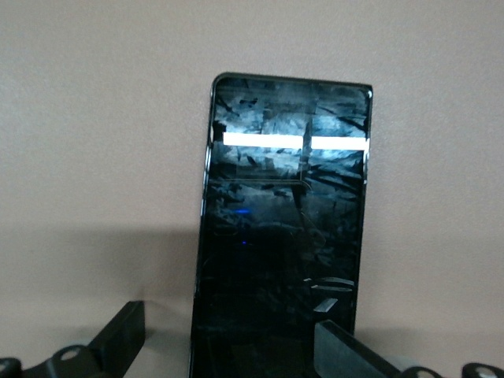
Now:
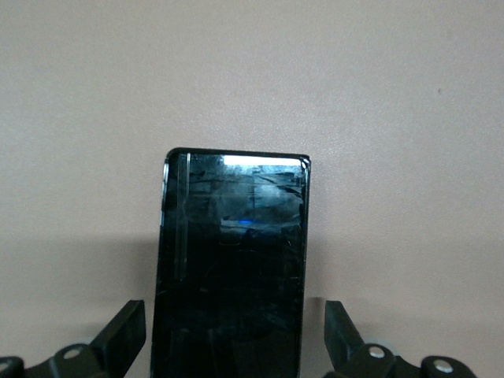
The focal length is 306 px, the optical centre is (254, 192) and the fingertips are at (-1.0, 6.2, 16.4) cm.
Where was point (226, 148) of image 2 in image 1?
[282, 75]
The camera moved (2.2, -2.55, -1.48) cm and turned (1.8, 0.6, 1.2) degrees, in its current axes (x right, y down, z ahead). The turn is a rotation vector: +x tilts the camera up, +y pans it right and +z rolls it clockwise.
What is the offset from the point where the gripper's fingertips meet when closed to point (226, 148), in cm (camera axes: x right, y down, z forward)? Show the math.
Same point in image 1: (282, 75)
Lens distortion: small
Corrected for the turn = (282, 75) rotated by (-1.8, -0.6, -1.2) degrees = (276, 85)
Parallax in y = 85 - 148 = -63 px
Pixels from centre = 85 - 192 = -107 px
Depth = (focal length × move down - pixels from centre × move ahead) / parallax = (306 × (-2.55) - (-107) × (-1.48)) / (-63) = (-780.3 - 158.36) / (-63) = -938.66 / (-63) = 14.9 cm
Right of the camera = (x - centre x) × depth / focal length = (226 - 254) × 14.9 / 306 = -1.4 cm
Down from the camera = (y - centre y) × depth / focal length = (148 - 192) × 14.9 / 306 = -2.1 cm
Offset = (right, down, depth) - fingertips = (-1.4, -2.1, 14.9) - (-1.0, 6.2, 16.4) = (-0.4, -8.3, -1.5) cm
If I closed now, would that point be between the fingertips? no
